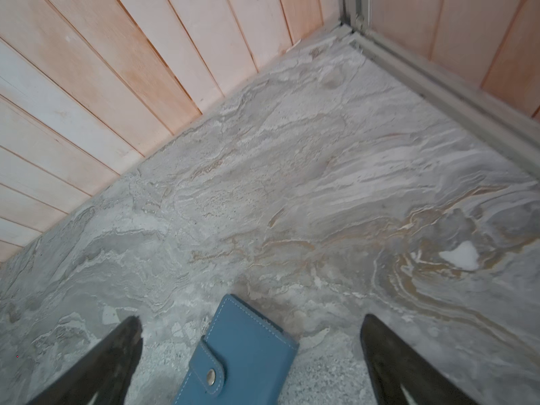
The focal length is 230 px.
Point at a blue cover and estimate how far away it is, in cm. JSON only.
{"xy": [248, 350], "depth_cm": 17.7}
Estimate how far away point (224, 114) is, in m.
0.351
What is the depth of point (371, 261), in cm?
18.5
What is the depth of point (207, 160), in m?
0.323
